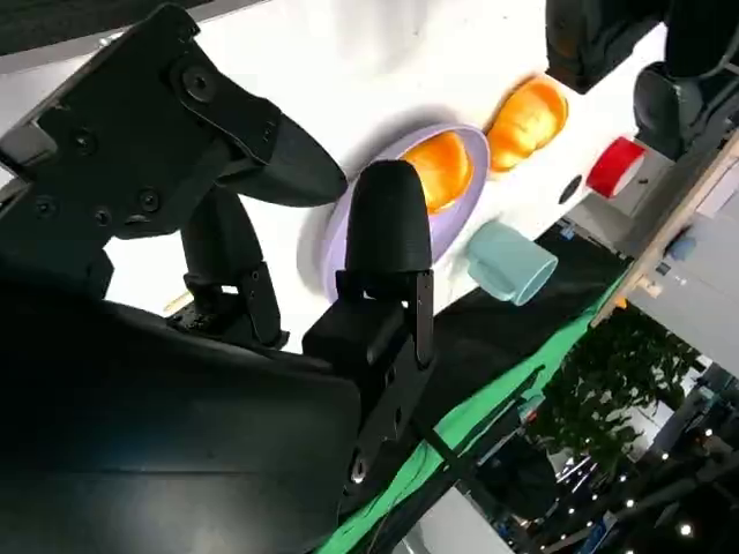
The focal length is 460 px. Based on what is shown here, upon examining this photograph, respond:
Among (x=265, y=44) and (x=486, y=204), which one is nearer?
(x=265, y=44)

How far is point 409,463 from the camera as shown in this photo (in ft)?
2.948

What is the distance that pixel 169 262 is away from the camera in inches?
10.87

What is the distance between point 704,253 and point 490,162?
2273 millimetres

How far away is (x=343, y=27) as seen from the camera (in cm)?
25.0

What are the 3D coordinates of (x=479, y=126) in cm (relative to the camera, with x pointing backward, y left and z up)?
(-42.3, -10.3, 14.6)

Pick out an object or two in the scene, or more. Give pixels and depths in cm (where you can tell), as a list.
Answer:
- plate (342,218)
- mug (509,261): 56.5 cm

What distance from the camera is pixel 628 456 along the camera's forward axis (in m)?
4.197

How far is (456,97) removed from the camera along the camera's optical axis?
0.368 metres

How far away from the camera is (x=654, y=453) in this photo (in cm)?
411.0

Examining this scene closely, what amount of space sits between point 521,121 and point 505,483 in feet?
9.238

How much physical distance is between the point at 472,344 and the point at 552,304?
0.264 meters

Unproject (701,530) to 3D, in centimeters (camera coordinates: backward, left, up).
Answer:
(-381.8, -282.2, -212.3)

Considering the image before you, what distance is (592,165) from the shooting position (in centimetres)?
75.7

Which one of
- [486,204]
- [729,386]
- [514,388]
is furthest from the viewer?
[729,386]

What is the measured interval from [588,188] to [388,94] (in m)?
0.648

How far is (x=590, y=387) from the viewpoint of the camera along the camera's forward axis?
4.030 metres

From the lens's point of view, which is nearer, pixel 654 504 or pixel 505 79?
pixel 505 79
